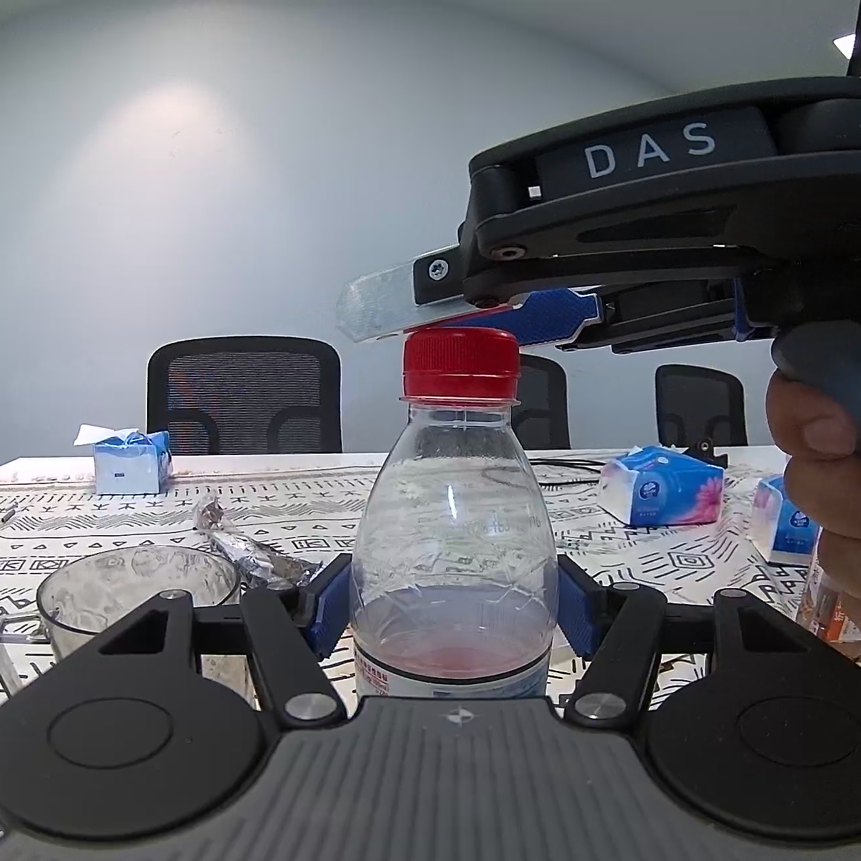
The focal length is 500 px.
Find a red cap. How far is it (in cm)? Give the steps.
Pixel: (469, 363)
Edges: (403, 364), (518, 364)
Span in pixels = 518 - 403 = 115 px
Actual span ~ 3.1 cm
Depth = focal length * actual span / span in pixels = 500 * 3.1 / 115 = 13.5 cm
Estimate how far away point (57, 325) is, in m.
1.288
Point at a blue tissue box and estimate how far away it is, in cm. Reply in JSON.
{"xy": [134, 464], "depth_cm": 56.8}
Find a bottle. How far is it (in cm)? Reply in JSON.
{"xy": [454, 587], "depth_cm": 11.5}
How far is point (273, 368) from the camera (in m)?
1.043
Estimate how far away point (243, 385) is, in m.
1.022
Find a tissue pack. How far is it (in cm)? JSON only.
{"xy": [653, 485], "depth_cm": 54.5}
